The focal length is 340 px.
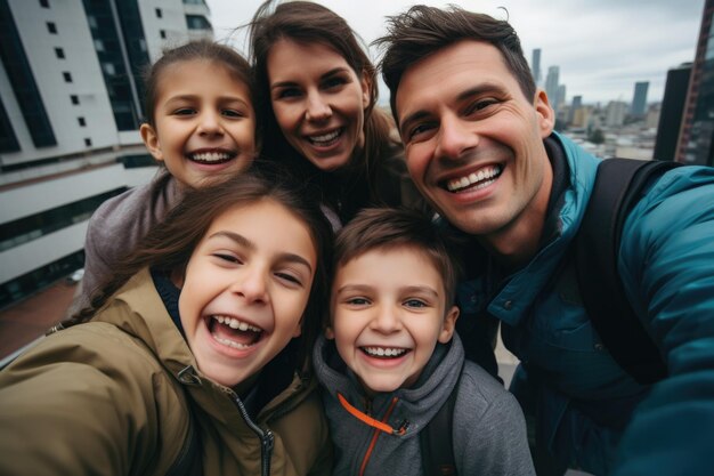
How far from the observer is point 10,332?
741 inches

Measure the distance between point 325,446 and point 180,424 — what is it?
2.60ft

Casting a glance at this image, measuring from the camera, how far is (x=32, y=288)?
21.9 m

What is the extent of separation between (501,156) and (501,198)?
0.20 metres

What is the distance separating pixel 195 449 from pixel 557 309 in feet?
5.41

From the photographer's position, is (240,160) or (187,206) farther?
(240,160)

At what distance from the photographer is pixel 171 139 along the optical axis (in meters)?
2.03

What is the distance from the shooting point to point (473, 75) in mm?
1603

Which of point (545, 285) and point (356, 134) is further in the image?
point (356, 134)

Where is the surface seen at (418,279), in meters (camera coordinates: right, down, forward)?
(0.30, 0.20, 1.65)

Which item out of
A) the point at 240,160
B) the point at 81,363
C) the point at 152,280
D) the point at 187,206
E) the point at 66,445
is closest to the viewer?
the point at 66,445

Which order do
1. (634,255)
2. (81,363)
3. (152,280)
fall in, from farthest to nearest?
1. (152,280)
2. (634,255)
3. (81,363)

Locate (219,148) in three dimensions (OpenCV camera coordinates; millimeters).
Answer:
(-851, -551, 2082)

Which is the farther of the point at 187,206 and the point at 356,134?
the point at 356,134

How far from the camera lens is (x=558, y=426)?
202 cm

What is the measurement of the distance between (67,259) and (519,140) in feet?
99.6

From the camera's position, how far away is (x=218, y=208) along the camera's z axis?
165cm

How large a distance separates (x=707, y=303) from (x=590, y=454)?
65.6 inches

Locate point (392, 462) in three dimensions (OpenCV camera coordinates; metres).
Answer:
(0.17, 1.06, 1.59)

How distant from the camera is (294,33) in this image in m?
2.02

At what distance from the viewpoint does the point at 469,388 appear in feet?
5.21

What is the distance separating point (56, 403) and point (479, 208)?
168cm

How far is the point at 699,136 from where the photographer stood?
26578 millimetres
